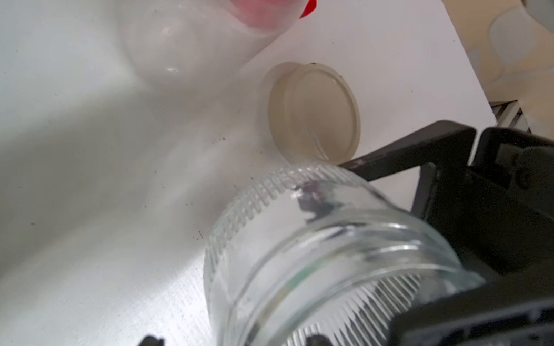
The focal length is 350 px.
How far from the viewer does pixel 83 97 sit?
18.8 centimetres

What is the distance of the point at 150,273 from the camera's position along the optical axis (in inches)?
7.93

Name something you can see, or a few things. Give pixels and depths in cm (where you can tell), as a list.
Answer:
- beige lid (314, 111): 27.5 cm
- empty squat glass jar (322, 277)

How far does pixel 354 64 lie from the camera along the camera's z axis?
0.331m

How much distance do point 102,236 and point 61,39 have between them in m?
0.107

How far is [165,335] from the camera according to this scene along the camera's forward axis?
0.203 metres

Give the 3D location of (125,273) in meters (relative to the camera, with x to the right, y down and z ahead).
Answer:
(-0.086, 0.053, 0.193)

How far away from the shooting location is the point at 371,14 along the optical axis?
1.166 feet

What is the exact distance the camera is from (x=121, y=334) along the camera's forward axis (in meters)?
0.188

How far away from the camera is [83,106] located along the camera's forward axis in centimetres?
18.8

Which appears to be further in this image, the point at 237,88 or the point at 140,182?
the point at 237,88

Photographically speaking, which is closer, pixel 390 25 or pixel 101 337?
pixel 101 337

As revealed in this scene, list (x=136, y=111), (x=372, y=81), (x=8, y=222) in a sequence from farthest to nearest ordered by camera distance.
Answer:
(x=372, y=81)
(x=136, y=111)
(x=8, y=222)

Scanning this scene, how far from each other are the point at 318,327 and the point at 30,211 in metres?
0.149

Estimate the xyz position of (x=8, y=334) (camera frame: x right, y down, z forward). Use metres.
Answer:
(-0.129, 0.072, 0.158)

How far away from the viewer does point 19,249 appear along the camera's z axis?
6.44 inches

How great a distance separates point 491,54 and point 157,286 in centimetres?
52.8

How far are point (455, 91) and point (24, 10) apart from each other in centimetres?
42.4
